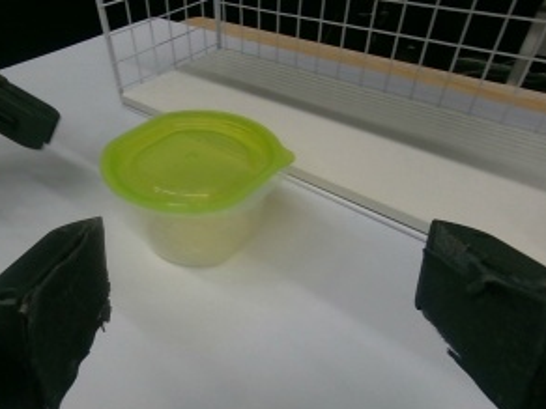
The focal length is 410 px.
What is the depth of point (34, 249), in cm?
7.8
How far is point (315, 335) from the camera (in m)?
0.217
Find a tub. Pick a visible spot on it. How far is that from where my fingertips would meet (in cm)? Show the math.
Where the fingertips would meet: pixel (254, 247), depth: about 11.2 cm
Tub: pixel (193, 183), depth: about 22.8 cm
Ahead = object depth - fingertip depth = 22.8 - 11.2 = 11.6 cm
Right of the fingertips: about -2.5 cm
Down from the fingertips: about -2.9 cm
Straight-line distance = sqrt(ahead^2 + right^2 + down^2) = sqrt(11.6^2 + (-2.5)^2 + (-2.9)^2) = 12.2 cm
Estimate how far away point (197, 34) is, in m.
0.566
